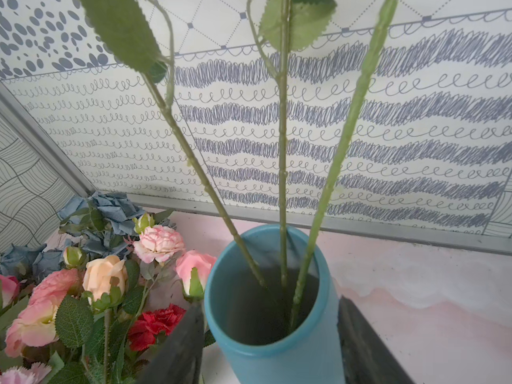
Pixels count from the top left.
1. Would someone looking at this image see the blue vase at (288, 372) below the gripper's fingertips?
Yes.
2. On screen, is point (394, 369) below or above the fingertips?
Below.
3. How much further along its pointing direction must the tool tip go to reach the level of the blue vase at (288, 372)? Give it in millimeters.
Approx. 14 mm.
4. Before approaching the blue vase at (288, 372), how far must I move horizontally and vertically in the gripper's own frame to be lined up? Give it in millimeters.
Right by 10 mm / down by 61 mm.
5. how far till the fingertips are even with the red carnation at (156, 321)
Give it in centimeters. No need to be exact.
Approx. 13 cm.
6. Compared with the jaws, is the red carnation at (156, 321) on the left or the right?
Left.
